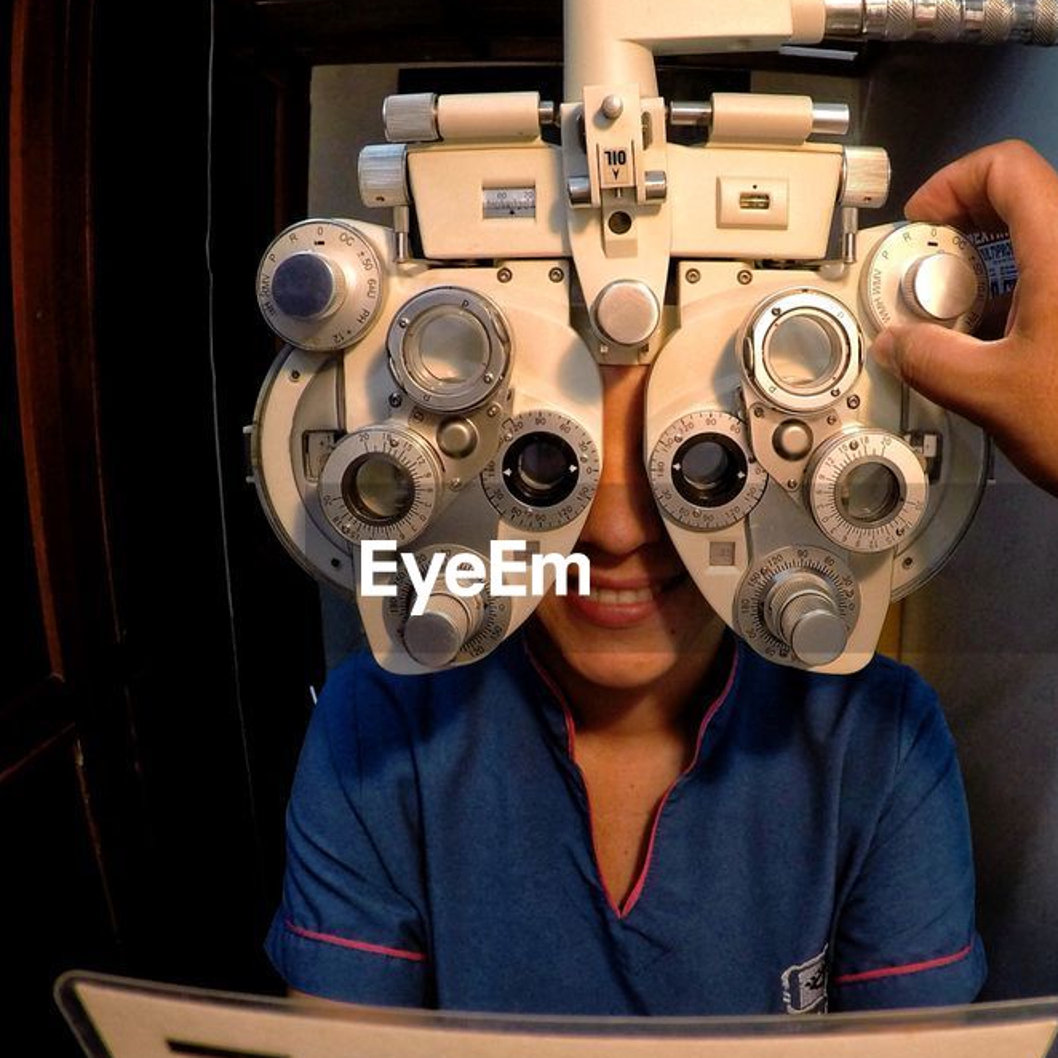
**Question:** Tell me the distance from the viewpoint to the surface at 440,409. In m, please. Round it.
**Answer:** Roughly 0.48 m.

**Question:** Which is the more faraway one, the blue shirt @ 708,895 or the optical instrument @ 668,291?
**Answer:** The blue shirt, I'd say.

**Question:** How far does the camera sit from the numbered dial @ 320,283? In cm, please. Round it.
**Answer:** The camera is 48 cm from the numbered dial @ 320,283.

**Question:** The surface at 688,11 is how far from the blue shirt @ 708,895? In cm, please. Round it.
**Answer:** approx 47 cm

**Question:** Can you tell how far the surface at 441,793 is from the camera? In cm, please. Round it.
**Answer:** I'd say 64 cm.

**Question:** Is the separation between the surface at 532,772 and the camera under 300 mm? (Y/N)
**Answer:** N

